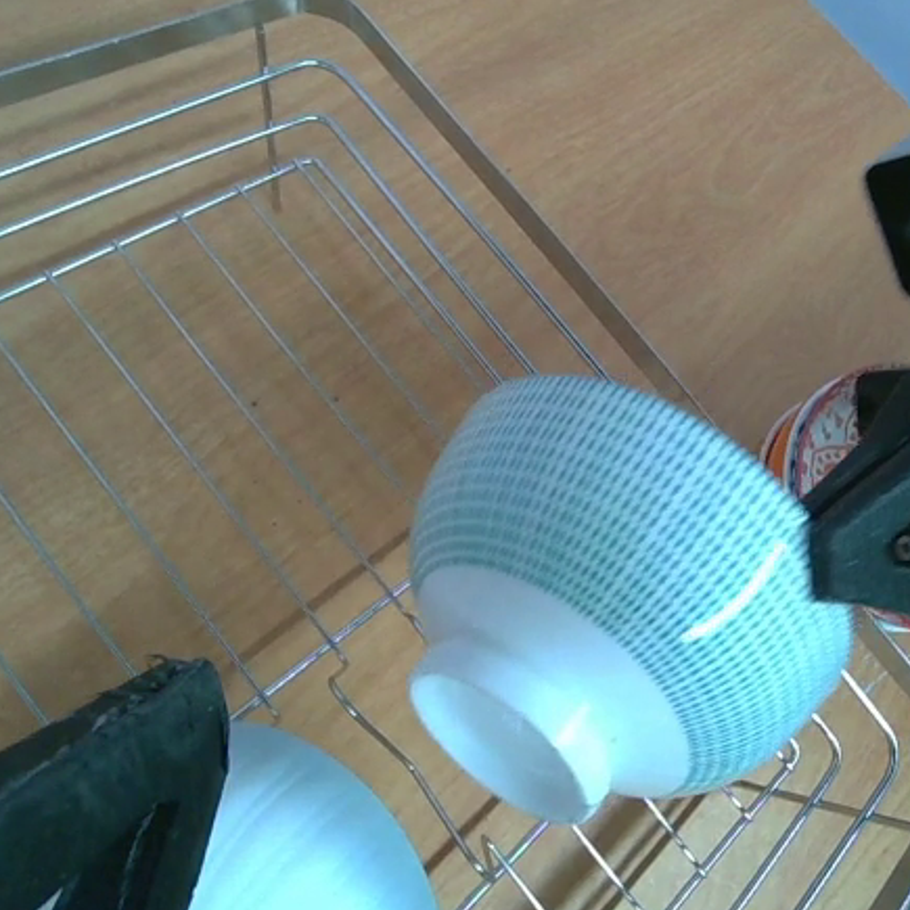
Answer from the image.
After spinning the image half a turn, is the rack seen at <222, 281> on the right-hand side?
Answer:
yes
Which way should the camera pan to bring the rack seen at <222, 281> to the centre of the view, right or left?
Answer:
left
